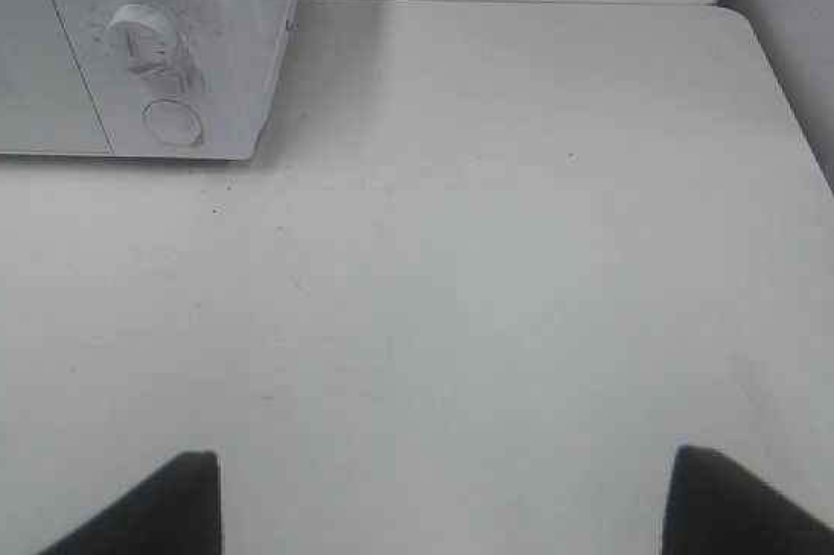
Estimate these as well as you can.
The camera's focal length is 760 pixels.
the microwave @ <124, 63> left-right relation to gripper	Left.
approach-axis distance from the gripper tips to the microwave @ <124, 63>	14 inches.
